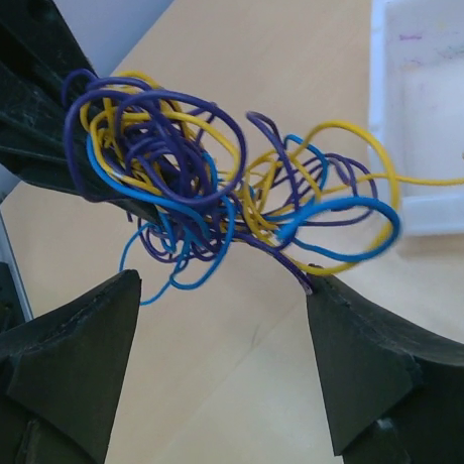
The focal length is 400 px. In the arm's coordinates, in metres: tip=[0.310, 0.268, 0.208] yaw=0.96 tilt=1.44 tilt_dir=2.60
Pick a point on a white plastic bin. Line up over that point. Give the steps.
White plastic bin: at (463, 52)
Spot straight below the gripper: (222, 276)
Error right in the picture ≈ 0.139 m
Error up in the picture ≈ 0.228 m
Picture right, in the arm's axes = (cos(yaw), sin(yaw)) = (cos(0.96), sin(0.96)) = (0.574, 0.819)
Picture up, in the arm's axes = (-sin(yaw), cos(yaw)) = (-0.819, 0.574)
Move = error right * picture right + error up * picture up = 0.139 * (0.574, 0.819) + 0.228 * (-0.819, 0.574) = (-0.107, 0.245) m
Goal = tip + move = (0.310, 0.268) + (-0.107, 0.245) = (0.203, 0.513) m
Length of the move = sqrt((-0.107)^2 + 0.245^2) = 0.267 m
Lined up already (within 0.02 m)? 0.267 >= 0.02, so no
